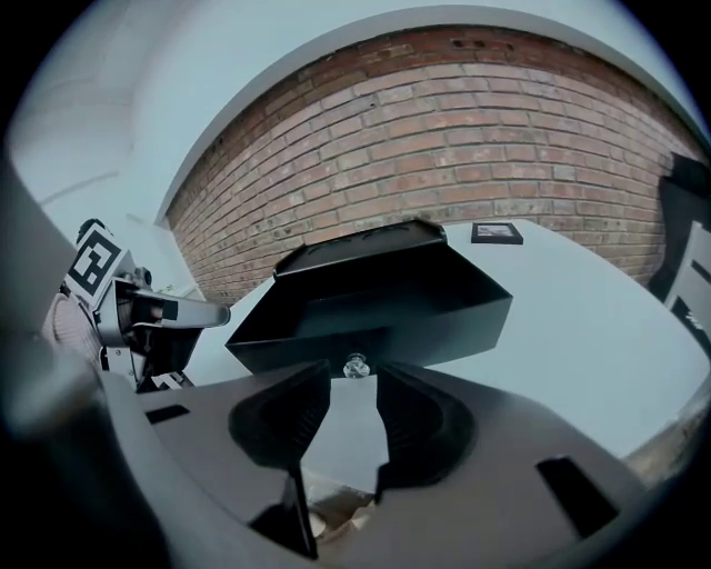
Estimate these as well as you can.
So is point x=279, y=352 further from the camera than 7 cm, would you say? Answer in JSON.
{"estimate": true}
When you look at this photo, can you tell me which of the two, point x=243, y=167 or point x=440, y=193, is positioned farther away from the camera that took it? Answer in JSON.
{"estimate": "point x=243, y=167"}
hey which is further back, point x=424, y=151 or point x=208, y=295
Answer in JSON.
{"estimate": "point x=208, y=295"}
